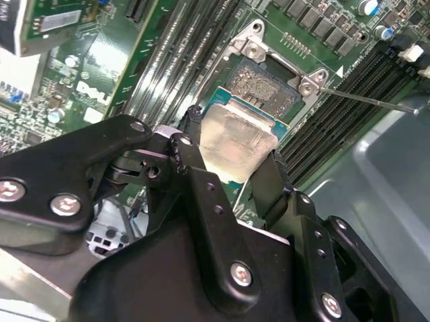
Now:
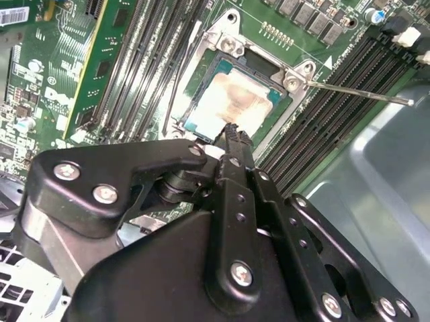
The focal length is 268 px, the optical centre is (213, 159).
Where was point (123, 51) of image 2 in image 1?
[155, 52]
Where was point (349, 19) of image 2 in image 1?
[361, 34]
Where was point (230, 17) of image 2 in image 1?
[255, 27]
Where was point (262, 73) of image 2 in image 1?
[280, 78]
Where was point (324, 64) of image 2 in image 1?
[336, 72]
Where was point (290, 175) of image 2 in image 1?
[297, 172]
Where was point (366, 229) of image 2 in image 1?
[367, 222]
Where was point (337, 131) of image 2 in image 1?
[343, 134]
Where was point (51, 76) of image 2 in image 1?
[85, 71]
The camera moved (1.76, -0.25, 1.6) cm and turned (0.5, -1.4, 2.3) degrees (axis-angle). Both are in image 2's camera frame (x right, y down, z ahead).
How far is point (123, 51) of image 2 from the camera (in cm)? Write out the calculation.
Match in image 1: (155, 52)
Lens distortion: small
Without the rotation = (155, 52) rotated by (-0.5, 1.4, -2.3) degrees = (158, 58)
Shift in x = 158 - 123 = 35 px
Pixels from centre = 158 - 213 = -55 px
Depth = (focal length × move right - pixels from centre × move ahead) / shift = (268 × 1.76 - (-55) × 1.6) / 35 = (471.68 - (-88)) / 35 = 559.68 / 35 = 16.0 cm
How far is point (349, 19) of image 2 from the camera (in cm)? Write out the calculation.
Match in image 1: (361, 34)
Lens distortion: small
Without the rotation = (361, 34) rotated by (-0.5, 1.4, -2.3) degrees = (364, 29)
Shift in x = 364 - 349 = 15 px
Pixels from centre = 364 - 213 = 151 px
Depth = (focal length × move right - pixels from centre × move ahead) / shift = (268 × 1.76 - 151 × 1.6) / 15 = (471.68 - 241.6) / 15 = 230.08 / 15 = 15.3 cm
